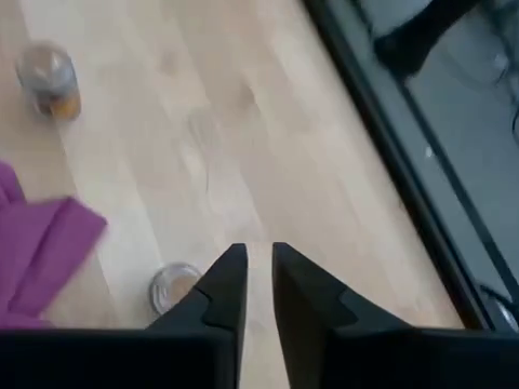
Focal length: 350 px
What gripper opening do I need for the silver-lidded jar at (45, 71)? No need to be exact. 4cm
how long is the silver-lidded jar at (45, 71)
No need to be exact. 6cm
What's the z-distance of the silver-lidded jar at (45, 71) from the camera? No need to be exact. 25cm
